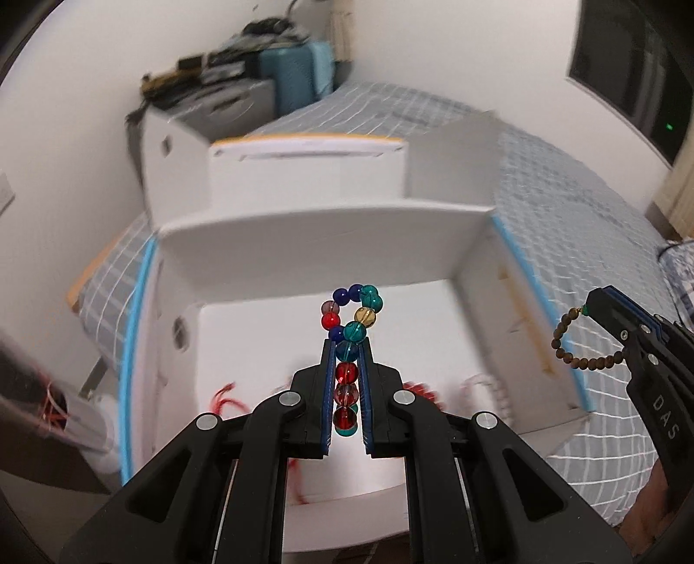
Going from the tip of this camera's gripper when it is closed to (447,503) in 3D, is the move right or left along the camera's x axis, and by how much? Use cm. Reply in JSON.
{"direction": "right", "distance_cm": 2.2}

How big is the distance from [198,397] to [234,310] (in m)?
0.106

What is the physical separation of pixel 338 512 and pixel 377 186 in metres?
0.465

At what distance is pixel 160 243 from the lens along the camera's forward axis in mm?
191

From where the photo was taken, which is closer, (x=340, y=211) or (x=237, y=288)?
(x=340, y=211)

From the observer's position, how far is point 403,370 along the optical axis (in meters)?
0.264

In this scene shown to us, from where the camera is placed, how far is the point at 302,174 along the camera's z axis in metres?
0.408

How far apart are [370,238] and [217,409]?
0.226 metres

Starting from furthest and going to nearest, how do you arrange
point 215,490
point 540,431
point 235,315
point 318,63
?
1. point 318,63
2. point 235,315
3. point 540,431
4. point 215,490

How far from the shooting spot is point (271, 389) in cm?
24.0

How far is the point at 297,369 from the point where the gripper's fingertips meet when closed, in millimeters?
142

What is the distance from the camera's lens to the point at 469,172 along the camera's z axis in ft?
0.917

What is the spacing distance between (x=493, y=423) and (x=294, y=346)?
9.04 inches

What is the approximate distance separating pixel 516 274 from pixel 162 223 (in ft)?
1.110

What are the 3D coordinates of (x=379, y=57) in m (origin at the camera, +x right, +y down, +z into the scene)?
(0.156, -1.034, 0.872)

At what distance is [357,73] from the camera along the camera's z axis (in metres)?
0.975

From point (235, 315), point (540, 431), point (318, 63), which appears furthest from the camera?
point (318, 63)

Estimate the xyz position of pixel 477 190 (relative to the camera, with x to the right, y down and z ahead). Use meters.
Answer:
(0.154, -0.111, 0.271)

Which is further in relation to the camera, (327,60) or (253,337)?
(327,60)

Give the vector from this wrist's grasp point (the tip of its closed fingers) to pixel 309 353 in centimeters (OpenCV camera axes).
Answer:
(-3.6, 3.5, 13.6)

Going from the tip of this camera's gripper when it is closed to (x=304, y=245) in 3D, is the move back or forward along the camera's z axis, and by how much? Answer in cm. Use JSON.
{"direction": "forward", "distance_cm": 11.2}

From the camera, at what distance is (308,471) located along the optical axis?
198mm

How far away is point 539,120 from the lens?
76.8 centimetres

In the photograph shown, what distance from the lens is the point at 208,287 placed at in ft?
0.851

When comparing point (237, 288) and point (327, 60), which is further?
point (327, 60)

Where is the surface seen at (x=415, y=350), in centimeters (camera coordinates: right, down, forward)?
(7.6, 7.1, 27.9)

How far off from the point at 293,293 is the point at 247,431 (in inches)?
9.48
